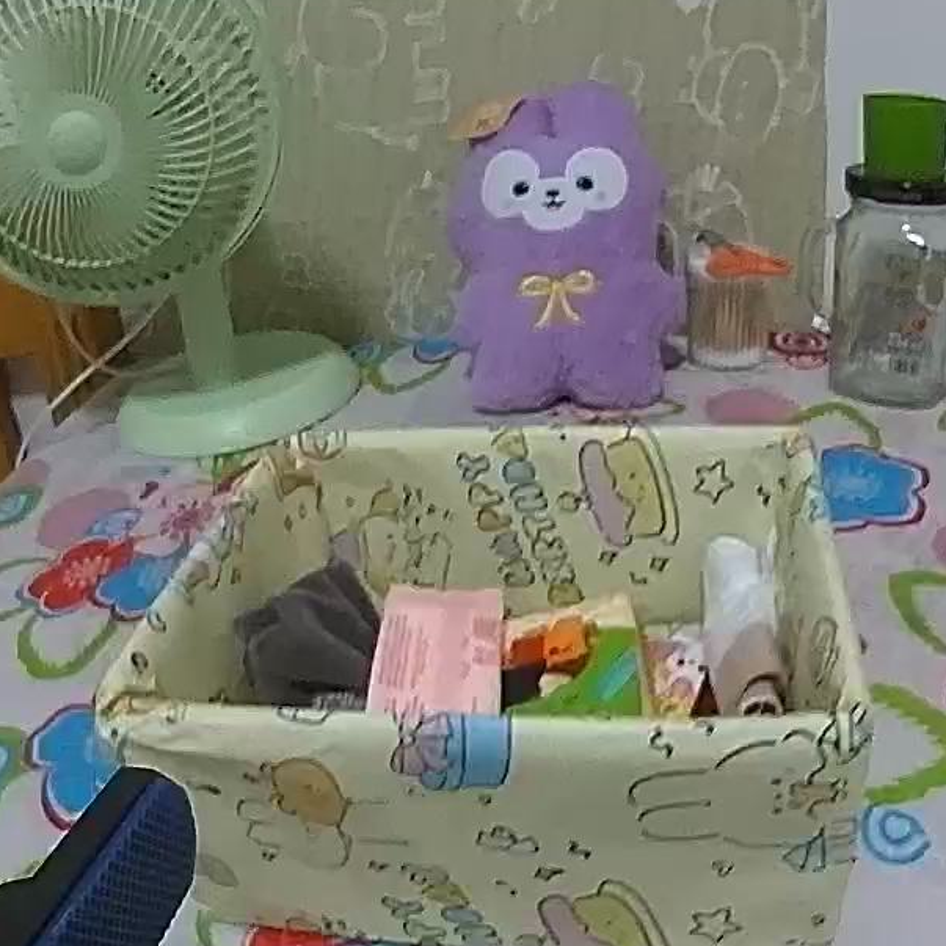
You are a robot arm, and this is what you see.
Which border of the image, right or left, is nearer to the grey cloth at (x=314, y=636)?
left

If the grey cloth at (x=314, y=636) were pushed sideways toward the image's middle, would it go right or left?
right

